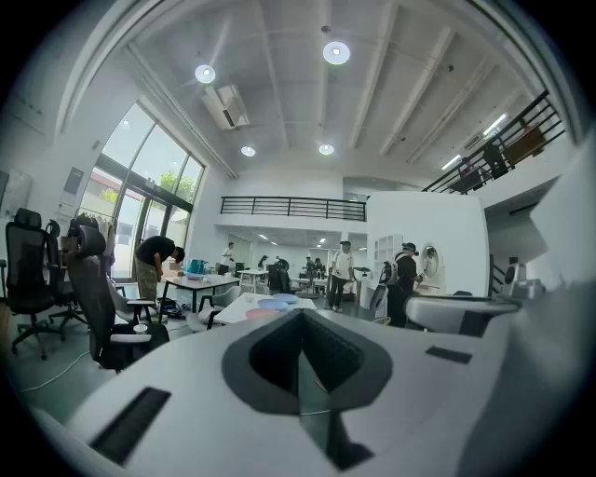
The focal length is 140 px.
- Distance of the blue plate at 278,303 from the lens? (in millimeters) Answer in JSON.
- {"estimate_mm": 1122}
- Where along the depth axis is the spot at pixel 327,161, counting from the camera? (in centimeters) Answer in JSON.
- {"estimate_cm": 550.5}
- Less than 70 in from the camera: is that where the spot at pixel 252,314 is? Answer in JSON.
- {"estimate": true}
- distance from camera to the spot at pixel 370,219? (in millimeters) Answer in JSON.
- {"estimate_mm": 4604}
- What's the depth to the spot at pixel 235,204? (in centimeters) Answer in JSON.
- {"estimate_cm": 563.7}
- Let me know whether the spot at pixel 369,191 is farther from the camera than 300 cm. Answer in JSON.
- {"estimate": true}
